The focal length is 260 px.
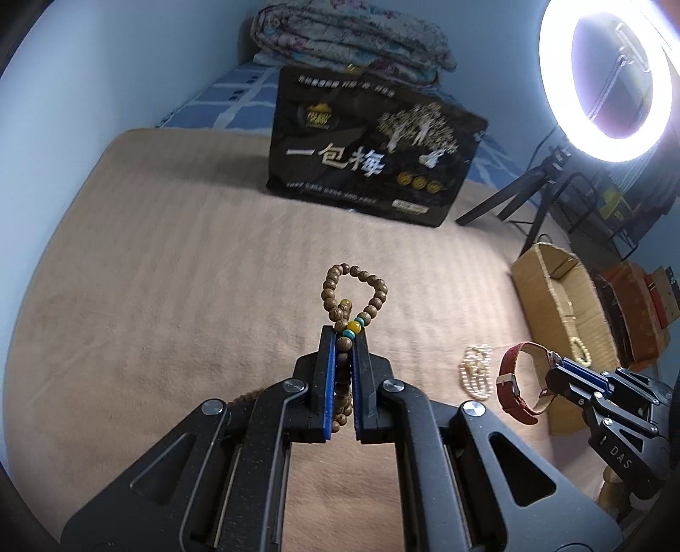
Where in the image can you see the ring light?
[612, 81]

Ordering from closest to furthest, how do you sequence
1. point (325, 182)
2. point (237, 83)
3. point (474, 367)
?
point (474, 367)
point (325, 182)
point (237, 83)

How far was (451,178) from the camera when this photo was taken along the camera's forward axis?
290 mm

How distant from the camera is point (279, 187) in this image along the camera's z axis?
0.297 m

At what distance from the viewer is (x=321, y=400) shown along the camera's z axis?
0.240 ft

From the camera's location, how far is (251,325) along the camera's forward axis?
8.10 inches

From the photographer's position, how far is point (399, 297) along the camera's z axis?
0.853 feet

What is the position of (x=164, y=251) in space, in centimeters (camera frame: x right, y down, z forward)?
(-17.6, -1.6, 21.8)

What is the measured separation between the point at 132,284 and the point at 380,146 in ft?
0.969

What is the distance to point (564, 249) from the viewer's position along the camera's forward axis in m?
0.456

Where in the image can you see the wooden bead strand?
(355, 293)

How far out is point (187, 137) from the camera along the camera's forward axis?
12.68 inches

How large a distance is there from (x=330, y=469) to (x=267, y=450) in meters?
0.150

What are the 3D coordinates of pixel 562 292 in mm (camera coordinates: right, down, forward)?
(395, 45, 339)

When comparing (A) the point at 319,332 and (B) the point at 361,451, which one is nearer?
(B) the point at 361,451

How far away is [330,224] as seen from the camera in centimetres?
29.3

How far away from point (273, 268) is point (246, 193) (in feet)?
0.370

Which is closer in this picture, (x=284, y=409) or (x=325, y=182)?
(x=284, y=409)

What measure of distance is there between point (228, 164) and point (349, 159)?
16.5cm
